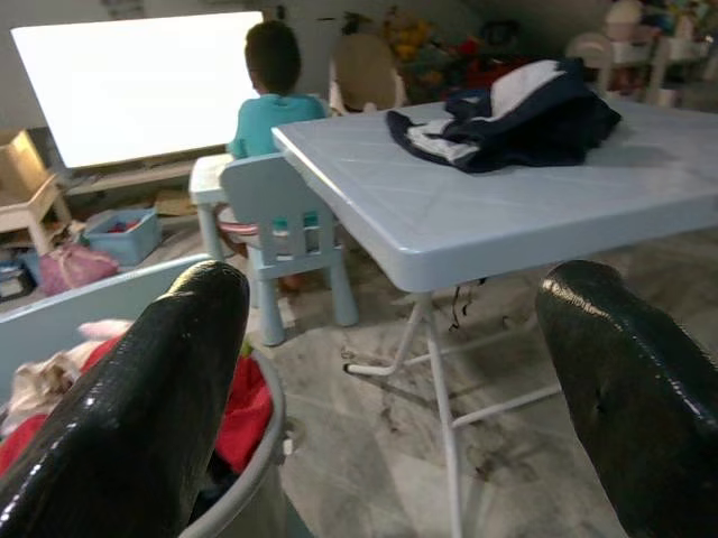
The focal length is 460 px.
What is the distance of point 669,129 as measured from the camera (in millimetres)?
774

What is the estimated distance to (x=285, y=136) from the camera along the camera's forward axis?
902 mm

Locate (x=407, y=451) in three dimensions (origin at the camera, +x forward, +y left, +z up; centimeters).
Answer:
(109.8, -10.6, -44.1)

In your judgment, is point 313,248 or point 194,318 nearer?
point 194,318

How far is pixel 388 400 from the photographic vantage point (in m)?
1.24

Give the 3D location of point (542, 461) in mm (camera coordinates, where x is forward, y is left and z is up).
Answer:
(1052, -412, -447)

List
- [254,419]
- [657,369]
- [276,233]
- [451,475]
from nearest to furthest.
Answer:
[657,369] < [254,419] < [451,475] < [276,233]

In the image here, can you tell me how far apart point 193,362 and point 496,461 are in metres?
1.13

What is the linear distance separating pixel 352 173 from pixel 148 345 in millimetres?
596

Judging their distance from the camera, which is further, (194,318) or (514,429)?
(514,429)

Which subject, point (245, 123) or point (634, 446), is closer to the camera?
point (634, 446)

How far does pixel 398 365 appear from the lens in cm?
115.8

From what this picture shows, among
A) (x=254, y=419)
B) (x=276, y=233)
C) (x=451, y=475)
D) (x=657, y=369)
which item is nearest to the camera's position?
(x=657, y=369)

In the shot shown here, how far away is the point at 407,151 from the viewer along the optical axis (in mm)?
724

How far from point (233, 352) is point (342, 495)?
3.399ft

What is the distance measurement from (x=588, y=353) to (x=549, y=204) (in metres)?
0.43

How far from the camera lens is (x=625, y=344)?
0.233ft

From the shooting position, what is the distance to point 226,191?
120.9cm

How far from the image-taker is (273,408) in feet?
1.53

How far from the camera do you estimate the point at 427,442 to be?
1117 millimetres

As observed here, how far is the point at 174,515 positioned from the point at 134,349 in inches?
1.01

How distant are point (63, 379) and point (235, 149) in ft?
3.66

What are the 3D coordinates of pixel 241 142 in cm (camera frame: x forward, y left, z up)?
(138.8, 37.1, 38.2)
